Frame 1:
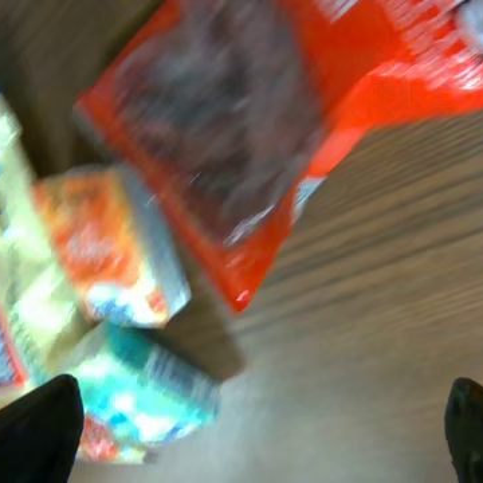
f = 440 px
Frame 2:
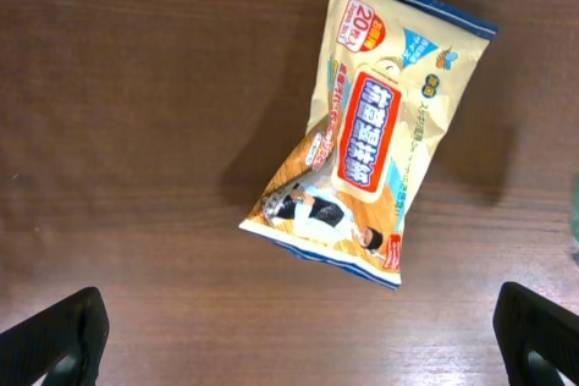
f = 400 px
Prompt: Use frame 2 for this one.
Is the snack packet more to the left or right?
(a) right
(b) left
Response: (a)

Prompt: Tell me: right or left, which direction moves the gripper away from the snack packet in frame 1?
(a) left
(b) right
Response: (b)

